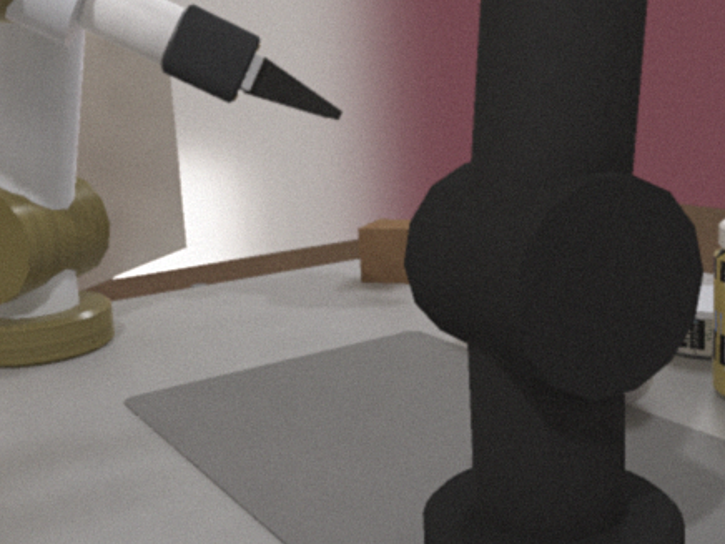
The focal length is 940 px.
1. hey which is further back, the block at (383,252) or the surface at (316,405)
block at (383,252)
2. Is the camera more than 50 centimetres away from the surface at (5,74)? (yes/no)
yes
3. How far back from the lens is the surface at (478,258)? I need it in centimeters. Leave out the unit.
33.6
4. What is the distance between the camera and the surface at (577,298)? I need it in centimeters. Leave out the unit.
32.2
